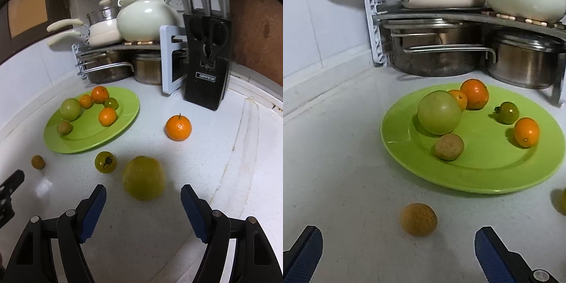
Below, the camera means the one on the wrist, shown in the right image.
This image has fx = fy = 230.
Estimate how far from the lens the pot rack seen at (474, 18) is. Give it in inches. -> 11.6 inches
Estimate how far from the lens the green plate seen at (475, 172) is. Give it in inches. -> 8.1 inches
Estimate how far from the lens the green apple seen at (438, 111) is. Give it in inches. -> 9.4 inches
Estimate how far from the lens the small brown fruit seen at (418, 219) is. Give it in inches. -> 6.6 inches
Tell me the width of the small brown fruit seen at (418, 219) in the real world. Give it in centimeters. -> 2.9 centimeters
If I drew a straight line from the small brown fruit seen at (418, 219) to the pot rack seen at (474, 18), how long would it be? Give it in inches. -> 12.7 inches
